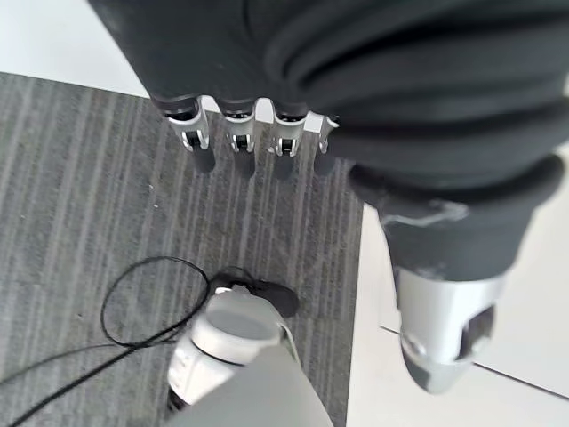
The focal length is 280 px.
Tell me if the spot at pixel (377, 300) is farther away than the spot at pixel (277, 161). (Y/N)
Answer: Y.
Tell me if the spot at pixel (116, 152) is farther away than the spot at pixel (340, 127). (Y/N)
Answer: Y.
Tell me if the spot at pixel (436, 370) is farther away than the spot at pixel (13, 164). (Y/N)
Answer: N.
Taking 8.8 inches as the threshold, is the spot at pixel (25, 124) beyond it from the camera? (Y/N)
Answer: Y.
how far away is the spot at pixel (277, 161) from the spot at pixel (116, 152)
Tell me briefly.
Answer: Approximately 21.0 inches.
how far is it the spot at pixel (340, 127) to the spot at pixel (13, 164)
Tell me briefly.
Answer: I get 29.0 inches.
